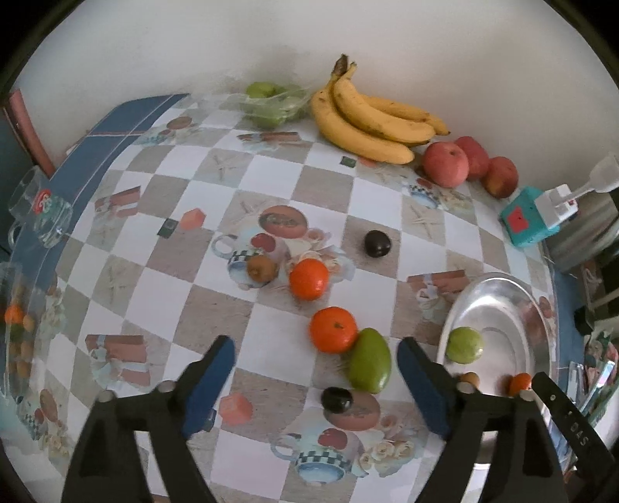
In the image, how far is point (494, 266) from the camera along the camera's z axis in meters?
0.267

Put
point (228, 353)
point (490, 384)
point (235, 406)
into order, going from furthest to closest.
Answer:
point (490, 384)
point (235, 406)
point (228, 353)

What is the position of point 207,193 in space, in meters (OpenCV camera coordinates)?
(-0.127, -0.094, 0.254)

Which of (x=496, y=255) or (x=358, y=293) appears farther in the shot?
(x=496, y=255)

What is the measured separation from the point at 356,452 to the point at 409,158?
1.194 ft

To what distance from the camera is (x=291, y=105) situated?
266mm

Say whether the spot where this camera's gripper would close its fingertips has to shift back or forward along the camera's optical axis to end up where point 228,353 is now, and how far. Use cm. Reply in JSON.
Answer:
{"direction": "back", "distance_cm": 3.5}

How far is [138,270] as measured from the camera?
209mm

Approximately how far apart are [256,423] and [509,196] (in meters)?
0.566

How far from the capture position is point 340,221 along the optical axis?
0.850ft

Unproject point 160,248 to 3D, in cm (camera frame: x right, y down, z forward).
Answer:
(-16.8, -2.6, 22.2)

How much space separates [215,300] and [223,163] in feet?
0.593

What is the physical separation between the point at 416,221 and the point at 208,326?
262 mm

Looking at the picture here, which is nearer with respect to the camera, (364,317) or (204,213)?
(364,317)

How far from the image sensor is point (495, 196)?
0.329 m

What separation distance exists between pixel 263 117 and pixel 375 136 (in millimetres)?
163

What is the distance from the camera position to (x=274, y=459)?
0.527 feet

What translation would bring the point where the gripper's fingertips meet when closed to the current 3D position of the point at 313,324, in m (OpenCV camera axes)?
(0.000, 0.008, 0.060)

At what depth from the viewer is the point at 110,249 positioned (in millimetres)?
212

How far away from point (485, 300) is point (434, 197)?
0.520ft

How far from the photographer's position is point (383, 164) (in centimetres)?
31.0

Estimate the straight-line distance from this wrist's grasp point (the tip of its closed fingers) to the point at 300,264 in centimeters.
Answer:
8.5

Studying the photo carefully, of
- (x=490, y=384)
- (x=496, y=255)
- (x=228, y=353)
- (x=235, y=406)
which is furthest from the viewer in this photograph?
(x=496, y=255)

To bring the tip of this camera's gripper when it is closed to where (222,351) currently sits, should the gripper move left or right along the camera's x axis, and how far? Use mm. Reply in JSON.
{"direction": "left", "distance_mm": 38}

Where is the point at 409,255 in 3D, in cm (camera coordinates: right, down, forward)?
(10.9, -1.9, 25.4)

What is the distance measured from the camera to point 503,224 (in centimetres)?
30.9

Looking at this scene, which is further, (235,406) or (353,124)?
(353,124)
